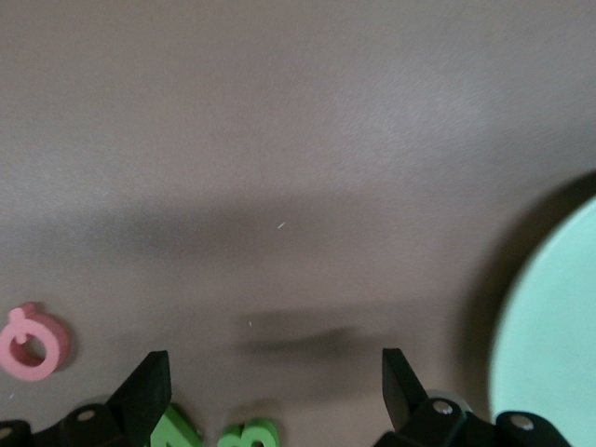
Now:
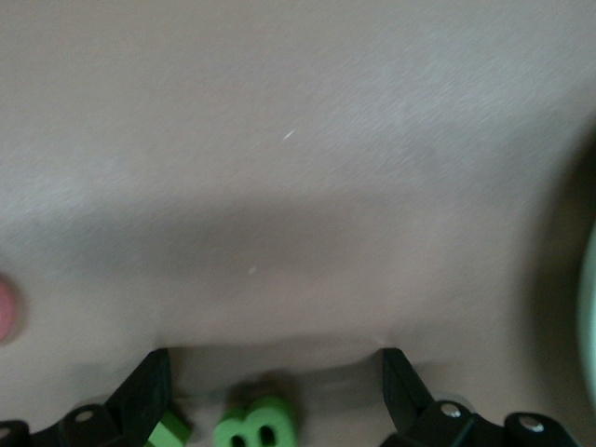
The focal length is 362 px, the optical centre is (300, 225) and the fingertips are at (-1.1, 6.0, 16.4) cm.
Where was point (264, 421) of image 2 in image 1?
[256, 438]
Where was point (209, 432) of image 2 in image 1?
[214, 444]
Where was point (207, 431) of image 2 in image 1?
[213, 443]
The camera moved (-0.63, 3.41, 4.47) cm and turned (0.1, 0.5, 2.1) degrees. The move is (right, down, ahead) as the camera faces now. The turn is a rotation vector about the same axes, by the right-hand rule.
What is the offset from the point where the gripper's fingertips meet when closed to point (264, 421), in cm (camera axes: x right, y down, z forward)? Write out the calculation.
In image 1: (256, 438)
Lens distortion: small
Without the rotation = (256, 438) rotated by (-0.1, -0.5, -2.1) degrees = (261, 441)
Shift in y = 441 - 421 = 20 px
Pixels from centre = 441 - 225 = 216 px
Depth = (focal length * move down - pixels from centre * move ahead) / shift = (362 * 3.41 - 216 * 4.47) / 20 = (1234.42 - 965.52) / 20 = 268.9 / 20 = 13.4 cm
Right of the camera: about -1.3 cm
Down from the camera: about 7.4 cm
From the fingertips = (right, down, depth) - fingertips = (-1.3, 7.4, 13.4) - (-1.1, 6.0, 16.4) = (-0.2, 1.4, -3.0) cm
Between the fingers? maybe
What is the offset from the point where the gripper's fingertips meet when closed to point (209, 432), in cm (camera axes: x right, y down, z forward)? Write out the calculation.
In image 1: (214, 444)
Lens distortion: small, but the shift is too small to rely on once the turn is undone
Estimated depth: about 14.7 cm
Right of the camera = (x - centre x) * depth / focal length = (209 - 300) * 14.7 / 362 = -3.7 cm
Down from the camera = (y - centre y) * depth / focal length = (432 - 225) * 14.7 / 362 = 8.4 cm
From the fingertips = (right, down, depth) - fingertips = (-3.7, 8.4, 14.7) - (-1.1, 6.0, 16.4) = (-2.6, 2.4, -1.7) cm
Between the fingers? no
